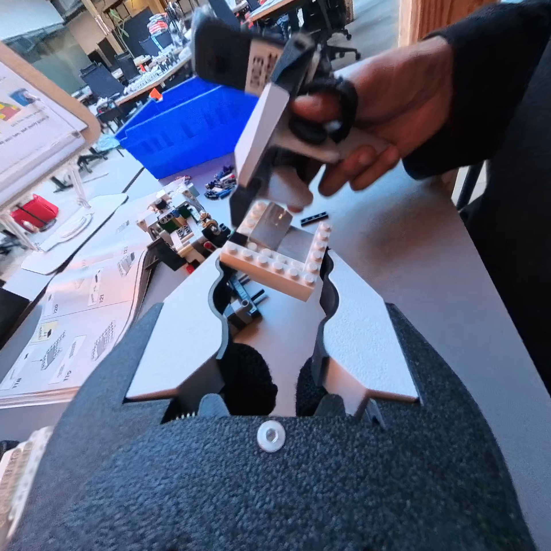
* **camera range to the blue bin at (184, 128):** 16.6in
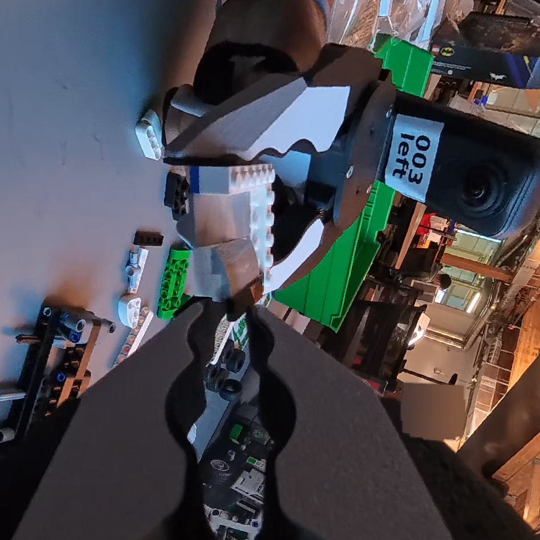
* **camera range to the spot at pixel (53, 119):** 8.9in
